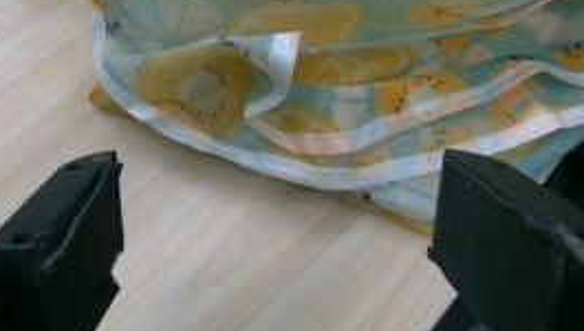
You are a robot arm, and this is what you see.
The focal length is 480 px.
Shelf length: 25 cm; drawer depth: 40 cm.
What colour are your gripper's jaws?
Black
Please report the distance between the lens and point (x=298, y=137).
Approximately 159 mm.
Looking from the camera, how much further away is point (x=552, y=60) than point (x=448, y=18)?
50 mm behind.
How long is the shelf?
The shelf is 25 cm long.
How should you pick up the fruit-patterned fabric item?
Pinch a raised fold gently between your jaws and lift slowly so it doesn't snag.
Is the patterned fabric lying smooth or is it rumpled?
It is rumpled, with several loose folds.
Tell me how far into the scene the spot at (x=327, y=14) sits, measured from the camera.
It's roughly 142 mm from the lens.
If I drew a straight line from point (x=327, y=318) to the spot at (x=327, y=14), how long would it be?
About 98 mm.
